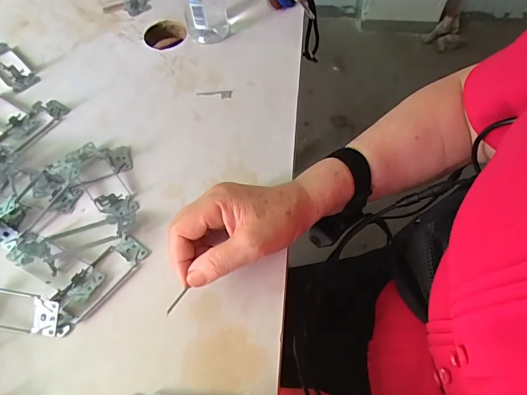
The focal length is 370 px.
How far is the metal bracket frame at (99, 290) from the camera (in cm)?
35.2
